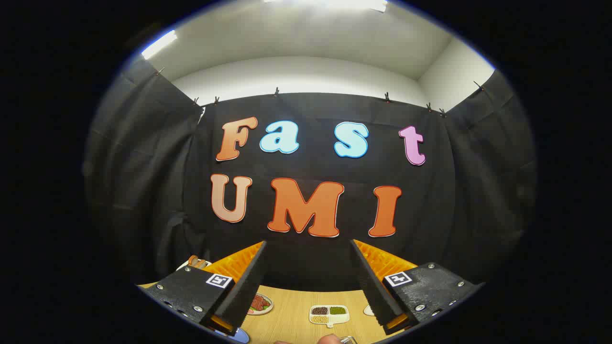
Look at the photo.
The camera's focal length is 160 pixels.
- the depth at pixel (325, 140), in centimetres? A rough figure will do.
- About 80 centimetres from the camera.
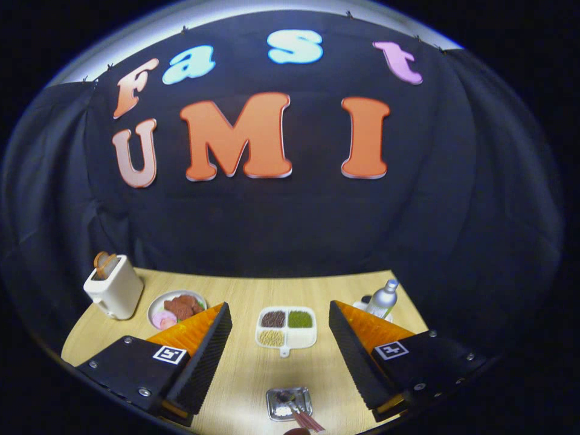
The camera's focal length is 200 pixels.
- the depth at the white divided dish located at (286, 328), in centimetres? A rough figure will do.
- About 43 centimetres from the camera.
